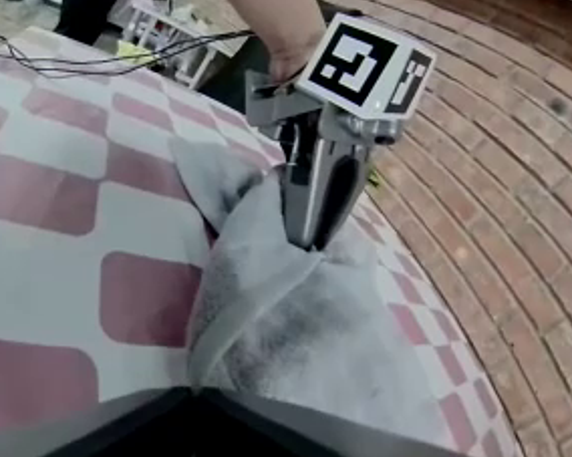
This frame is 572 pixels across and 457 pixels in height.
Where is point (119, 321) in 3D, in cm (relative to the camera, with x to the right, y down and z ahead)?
(-8.5, 4.9, 13.8)

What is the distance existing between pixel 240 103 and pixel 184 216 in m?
0.869

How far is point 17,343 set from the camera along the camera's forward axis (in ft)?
0.303

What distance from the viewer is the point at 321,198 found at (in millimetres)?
270

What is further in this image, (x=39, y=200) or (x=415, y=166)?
(x=415, y=166)

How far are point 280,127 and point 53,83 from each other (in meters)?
0.251

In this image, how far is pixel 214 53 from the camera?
1.493 m

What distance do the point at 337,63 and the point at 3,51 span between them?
0.372 meters

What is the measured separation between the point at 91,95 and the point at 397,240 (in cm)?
65.1

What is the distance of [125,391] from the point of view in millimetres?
116

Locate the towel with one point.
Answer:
(248,307)

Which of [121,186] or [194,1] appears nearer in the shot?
[121,186]

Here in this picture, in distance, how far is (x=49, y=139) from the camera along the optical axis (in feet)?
0.623

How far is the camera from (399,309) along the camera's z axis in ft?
1.388

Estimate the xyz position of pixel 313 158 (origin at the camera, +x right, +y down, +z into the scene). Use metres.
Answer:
(0.023, -0.057, 0.251)

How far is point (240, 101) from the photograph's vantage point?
100.2 cm

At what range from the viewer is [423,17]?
0.788 meters

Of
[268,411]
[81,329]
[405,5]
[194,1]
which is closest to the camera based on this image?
[268,411]
